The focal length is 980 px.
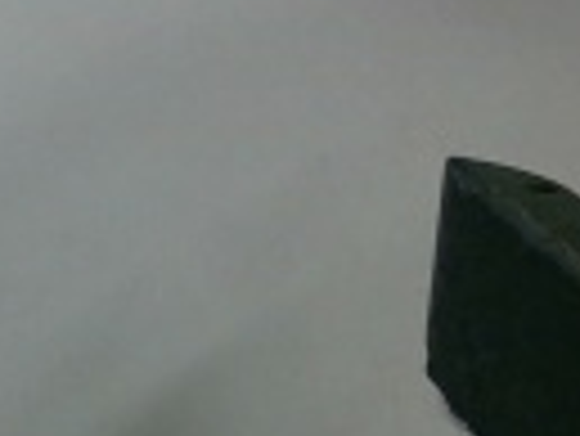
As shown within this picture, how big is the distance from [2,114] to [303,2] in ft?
0.20

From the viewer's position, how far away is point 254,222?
16.4 centimetres

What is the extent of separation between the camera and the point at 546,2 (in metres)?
0.20

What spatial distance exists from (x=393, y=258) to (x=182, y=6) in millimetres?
64

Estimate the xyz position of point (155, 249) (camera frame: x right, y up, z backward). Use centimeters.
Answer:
(-2.2, -0.5, -15.9)

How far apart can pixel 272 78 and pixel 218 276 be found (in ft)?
0.14

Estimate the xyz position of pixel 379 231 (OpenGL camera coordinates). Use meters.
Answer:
(0.014, -0.002, -0.166)

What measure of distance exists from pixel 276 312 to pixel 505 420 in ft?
0.21

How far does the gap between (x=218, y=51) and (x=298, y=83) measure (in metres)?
0.02

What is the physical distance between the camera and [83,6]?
18.4cm

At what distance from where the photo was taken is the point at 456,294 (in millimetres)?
102

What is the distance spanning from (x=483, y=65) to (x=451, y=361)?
0.315 ft

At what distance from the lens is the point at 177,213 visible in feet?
0.54

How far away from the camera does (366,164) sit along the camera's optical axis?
0.17 metres

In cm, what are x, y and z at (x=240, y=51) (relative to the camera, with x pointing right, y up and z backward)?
(-1.0, 3.1, -18.3)

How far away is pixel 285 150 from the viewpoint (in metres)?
0.17

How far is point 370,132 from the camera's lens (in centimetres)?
17.7

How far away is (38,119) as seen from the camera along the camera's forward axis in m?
0.17
